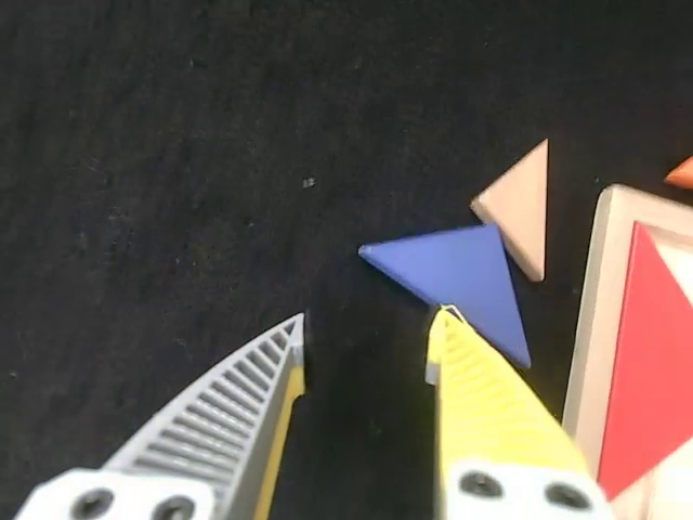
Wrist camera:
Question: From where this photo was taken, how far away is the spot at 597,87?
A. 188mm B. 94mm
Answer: A

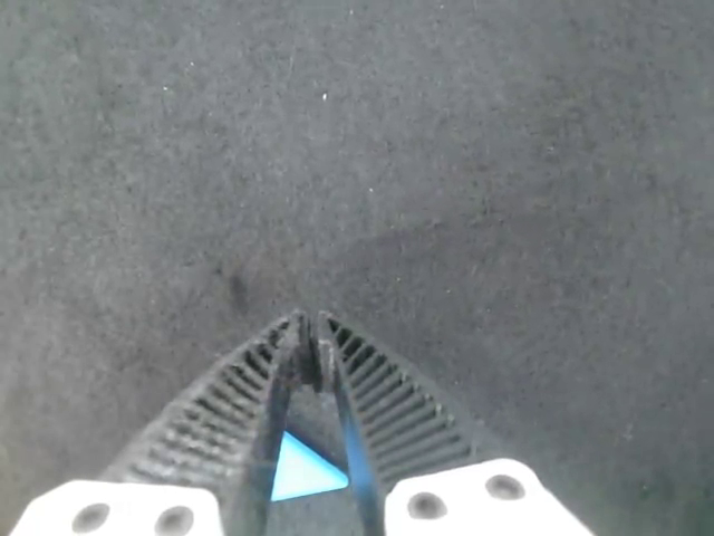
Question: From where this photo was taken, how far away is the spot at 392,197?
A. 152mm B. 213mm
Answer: A

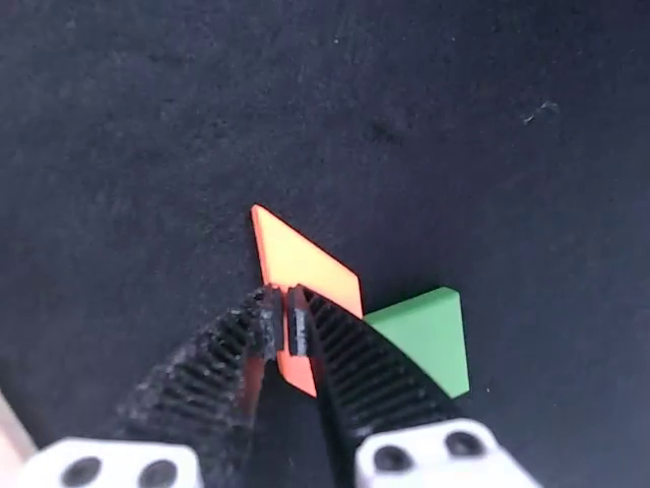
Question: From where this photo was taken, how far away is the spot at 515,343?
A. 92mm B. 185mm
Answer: B

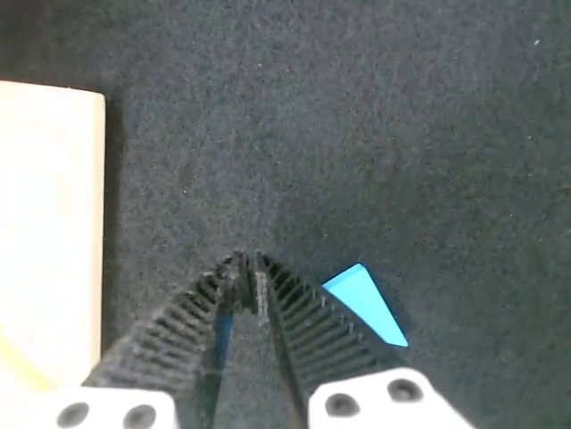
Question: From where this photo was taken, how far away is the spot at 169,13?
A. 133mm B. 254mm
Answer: A

